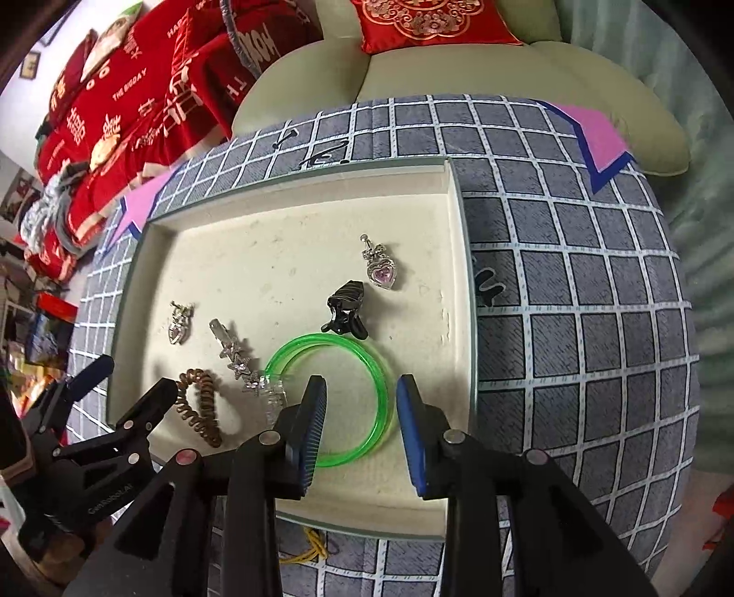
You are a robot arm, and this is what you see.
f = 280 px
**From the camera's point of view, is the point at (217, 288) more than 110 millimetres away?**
yes

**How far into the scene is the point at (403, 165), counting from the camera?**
about 158 millimetres

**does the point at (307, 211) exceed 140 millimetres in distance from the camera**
yes

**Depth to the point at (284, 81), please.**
about 401 millimetres

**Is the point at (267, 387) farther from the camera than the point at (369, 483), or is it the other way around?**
the point at (267, 387)

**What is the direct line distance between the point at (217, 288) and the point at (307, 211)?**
about 93 millimetres

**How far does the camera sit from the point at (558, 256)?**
about 150 millimetres

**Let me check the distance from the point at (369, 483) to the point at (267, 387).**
about 85 millimetres

